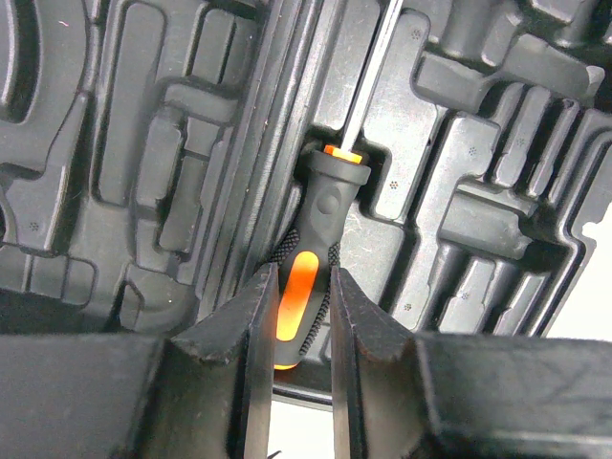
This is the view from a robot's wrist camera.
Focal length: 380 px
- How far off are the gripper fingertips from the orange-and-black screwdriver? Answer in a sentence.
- The Euclidean distance from the gripper fingertips to the orange-and-black screwdriver is 11 mm.
